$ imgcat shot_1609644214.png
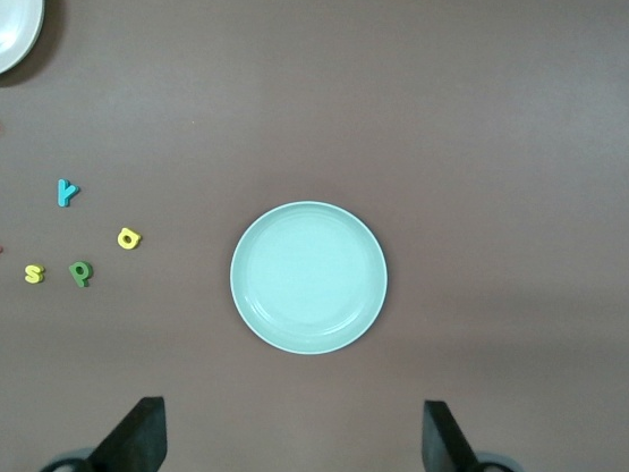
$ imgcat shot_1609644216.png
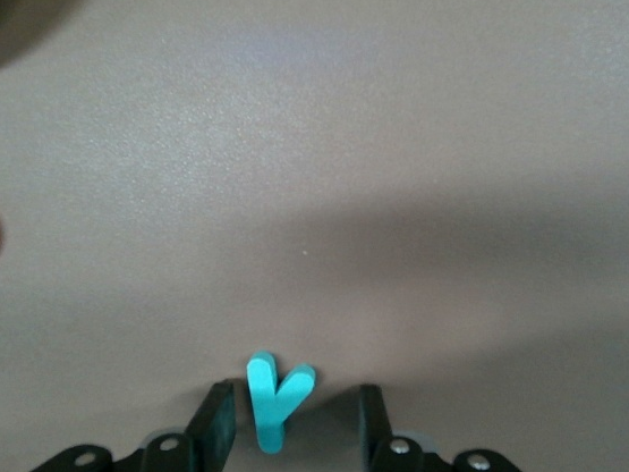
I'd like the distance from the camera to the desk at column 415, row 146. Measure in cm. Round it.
Estimated at 14 cm.
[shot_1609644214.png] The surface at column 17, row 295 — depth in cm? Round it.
Looks like 60 cm.
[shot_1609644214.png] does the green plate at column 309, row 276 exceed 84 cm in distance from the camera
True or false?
False
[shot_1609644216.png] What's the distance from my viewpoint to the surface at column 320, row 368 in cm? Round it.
It's 15 cm away.
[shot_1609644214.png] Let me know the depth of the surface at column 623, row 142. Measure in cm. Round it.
About 53 cm from the camera.
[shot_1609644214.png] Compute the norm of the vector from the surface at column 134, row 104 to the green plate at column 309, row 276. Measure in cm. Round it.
About 31 cm apart.
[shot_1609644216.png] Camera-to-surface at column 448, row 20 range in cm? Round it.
It's 14 cm away.
